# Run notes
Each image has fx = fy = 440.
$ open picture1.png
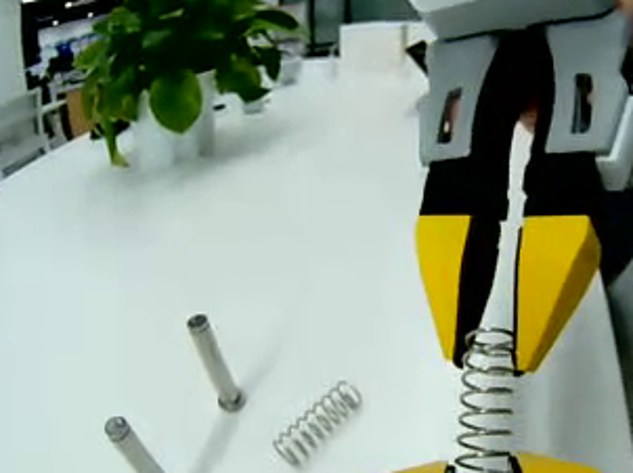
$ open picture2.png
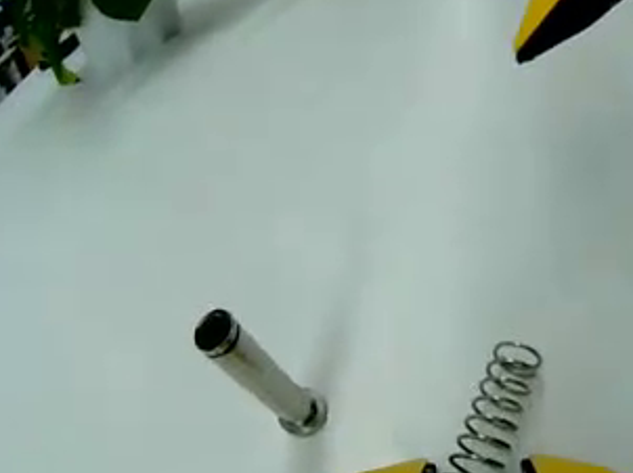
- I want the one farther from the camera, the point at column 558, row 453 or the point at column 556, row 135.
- the point at column 556, row 135
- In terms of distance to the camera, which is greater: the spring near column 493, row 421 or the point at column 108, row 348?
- the point at column 108, row 348
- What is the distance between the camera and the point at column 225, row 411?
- 157mm
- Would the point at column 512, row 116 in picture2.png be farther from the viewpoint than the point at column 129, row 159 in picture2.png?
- no
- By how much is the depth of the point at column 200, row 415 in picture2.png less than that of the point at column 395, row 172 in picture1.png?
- 360mm
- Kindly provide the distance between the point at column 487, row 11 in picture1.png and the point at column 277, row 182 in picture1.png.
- 406mm
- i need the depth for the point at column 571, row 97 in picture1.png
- 126mm
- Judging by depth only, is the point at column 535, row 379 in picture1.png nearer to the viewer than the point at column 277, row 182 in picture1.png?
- yes
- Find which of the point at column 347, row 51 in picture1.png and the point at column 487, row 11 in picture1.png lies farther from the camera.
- the point at column 347, row 51 in picture1.png
